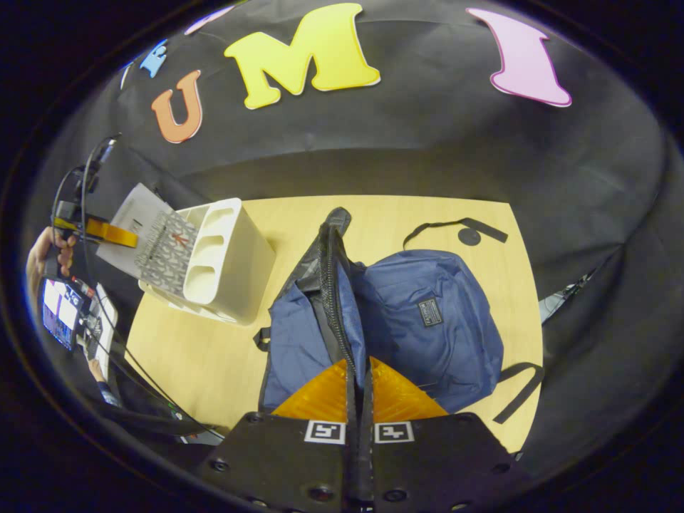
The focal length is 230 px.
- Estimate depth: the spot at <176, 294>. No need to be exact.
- 37 centimetres
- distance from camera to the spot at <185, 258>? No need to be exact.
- 40 centimetres
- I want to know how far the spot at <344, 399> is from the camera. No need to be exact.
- 9 centimetres
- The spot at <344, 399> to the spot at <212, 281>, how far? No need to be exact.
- 39 centimetres
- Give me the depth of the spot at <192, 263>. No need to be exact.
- 39 centimetres
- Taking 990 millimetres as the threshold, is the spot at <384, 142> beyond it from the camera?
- no
